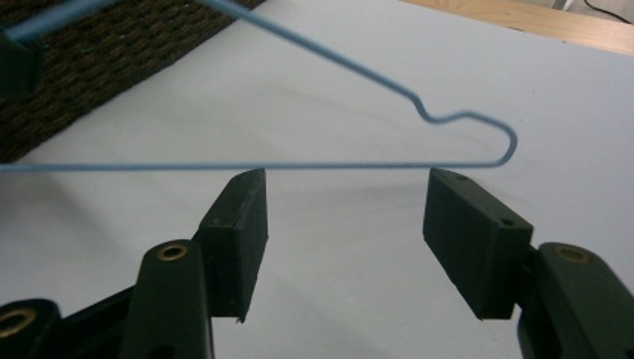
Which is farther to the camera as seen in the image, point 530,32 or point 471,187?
point 530,32

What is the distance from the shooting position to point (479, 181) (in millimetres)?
237

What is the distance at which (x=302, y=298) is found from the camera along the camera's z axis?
202 millimetres

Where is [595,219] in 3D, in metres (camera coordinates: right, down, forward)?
(0.183, 0.026, 0.211)

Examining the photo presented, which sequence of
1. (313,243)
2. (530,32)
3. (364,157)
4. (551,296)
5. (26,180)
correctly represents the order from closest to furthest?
(551,296), (313,243), (364,157), (26,180), (530,32)

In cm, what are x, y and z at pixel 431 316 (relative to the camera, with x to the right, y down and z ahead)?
(6.7, 8.0, 18.8)

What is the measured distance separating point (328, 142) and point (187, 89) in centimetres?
17.0

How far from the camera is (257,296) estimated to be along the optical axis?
206 mm

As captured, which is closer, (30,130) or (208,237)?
(208,237)

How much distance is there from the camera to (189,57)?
1.223 feet

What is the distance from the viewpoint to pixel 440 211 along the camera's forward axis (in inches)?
3.68

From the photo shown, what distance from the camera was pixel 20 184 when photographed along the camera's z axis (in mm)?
284

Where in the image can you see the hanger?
(449,118)

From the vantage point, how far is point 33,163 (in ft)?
0.972

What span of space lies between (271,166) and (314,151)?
0.124 feet

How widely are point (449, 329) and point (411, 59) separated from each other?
0.253 metres

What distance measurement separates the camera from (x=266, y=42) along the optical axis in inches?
14.68

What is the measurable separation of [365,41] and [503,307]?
333 millimetres
